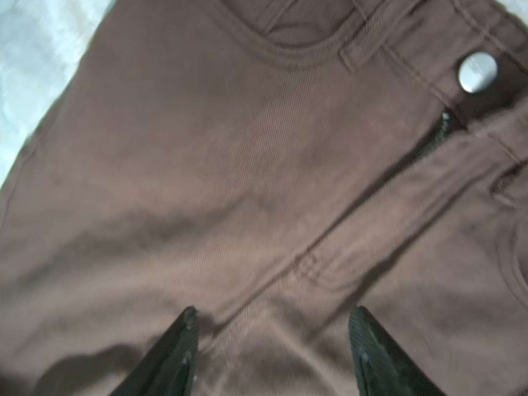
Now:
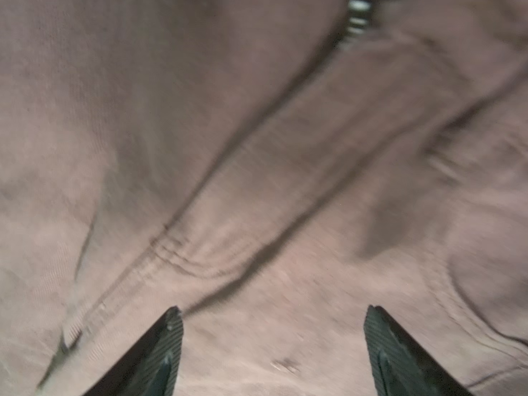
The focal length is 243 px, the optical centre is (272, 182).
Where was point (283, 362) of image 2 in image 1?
hidden
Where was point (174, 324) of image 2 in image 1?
on the gripper
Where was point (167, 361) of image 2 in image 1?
on the gripper
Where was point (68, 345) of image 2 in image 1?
hidden
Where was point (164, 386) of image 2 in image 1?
on the gripper
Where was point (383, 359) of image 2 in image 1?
on the gripper
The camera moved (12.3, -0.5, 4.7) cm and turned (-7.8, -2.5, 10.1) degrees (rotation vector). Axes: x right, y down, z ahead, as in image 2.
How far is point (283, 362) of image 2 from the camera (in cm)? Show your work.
Match in image 1: hidden, so can't triangulate
Depth by eye: about 16.6 cm
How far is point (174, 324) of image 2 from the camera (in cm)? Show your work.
Match in image 1: it moves with the camera, so can't triangulate
Depth by eye: about 8.8 cm
